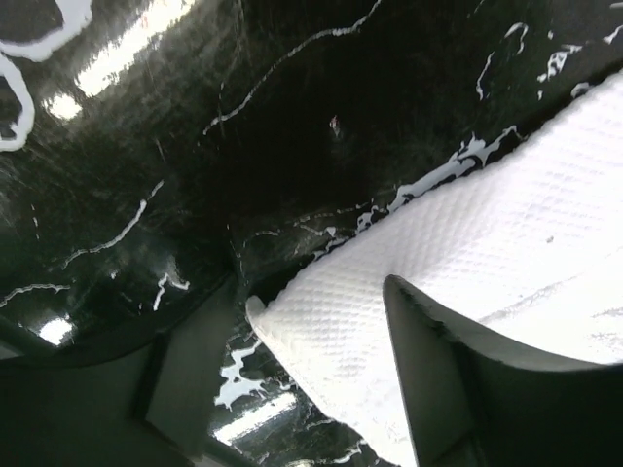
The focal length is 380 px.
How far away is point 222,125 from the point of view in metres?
0.120

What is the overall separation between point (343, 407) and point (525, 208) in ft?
0.409

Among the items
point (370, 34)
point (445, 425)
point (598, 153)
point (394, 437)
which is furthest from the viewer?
point (394, 437)

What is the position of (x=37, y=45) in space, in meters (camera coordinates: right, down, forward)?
(-0.076, -0.053, 0.103)

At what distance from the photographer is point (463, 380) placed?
0.072m

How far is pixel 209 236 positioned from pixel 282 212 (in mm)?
29

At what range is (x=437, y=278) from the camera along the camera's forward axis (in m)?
0.154

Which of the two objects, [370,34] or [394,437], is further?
[394,437]

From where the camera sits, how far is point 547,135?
131mm

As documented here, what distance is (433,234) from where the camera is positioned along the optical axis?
0.145 m

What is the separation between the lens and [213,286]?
12.5 centimetres

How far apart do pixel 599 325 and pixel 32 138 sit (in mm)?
248

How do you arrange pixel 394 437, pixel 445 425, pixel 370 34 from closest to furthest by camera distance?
pixel 445 425
pixel 370 34
pixel 394 437

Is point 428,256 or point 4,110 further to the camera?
point 428,256

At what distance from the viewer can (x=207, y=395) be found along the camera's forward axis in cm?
11.8

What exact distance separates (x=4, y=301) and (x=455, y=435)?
16.5cm

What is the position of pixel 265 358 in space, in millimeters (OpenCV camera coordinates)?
(-22, 57, 177)

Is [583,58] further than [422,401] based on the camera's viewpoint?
Yes

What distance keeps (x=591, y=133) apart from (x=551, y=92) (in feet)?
0.075

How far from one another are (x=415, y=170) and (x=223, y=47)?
74mm

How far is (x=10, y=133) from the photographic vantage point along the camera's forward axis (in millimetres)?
114

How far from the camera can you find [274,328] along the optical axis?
15.9cm

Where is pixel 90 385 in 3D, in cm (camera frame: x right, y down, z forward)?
(-3.6, 2.4, 6.0)
